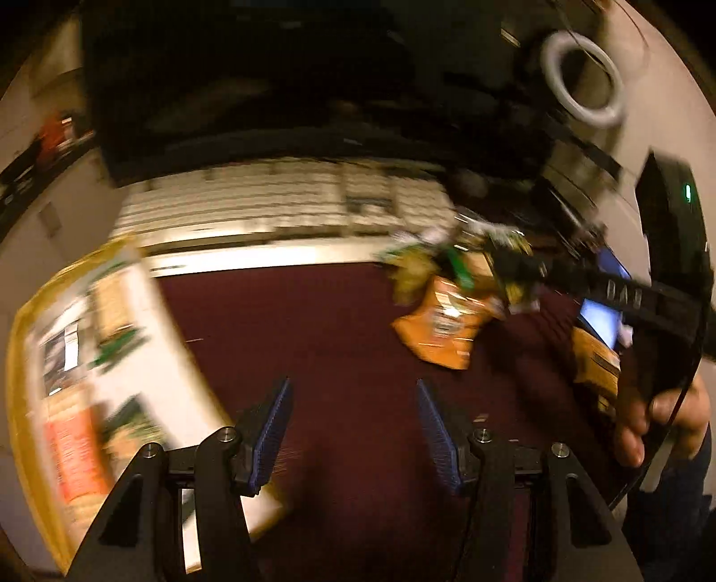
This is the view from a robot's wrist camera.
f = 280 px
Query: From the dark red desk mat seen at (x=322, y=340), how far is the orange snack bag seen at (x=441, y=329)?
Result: 0.097 meters
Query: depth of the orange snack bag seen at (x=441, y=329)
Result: 0.219 meters
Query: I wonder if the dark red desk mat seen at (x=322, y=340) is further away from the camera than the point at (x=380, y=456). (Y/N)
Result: Y
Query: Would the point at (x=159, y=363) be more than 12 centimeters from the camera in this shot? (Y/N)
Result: Y
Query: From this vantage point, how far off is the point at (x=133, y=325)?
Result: 0.183 meters
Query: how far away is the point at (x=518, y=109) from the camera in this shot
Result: 0.273 meters
